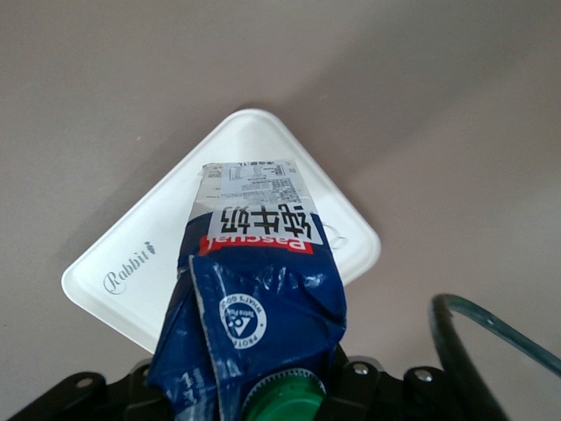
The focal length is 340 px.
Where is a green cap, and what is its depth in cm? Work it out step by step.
Pixel: (289, 396)
Edge pixels: (250, 395), (324, 395)
Size in pixels = 324 - 250 = 74 px
Physical size: about 2.3 cm
Distance = focal length * physical size / size in pixels = 340 * 2.3 / 74 = 10.6 cm
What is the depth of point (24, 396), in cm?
45.5
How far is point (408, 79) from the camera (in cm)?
30.2
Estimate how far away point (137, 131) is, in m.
0.31
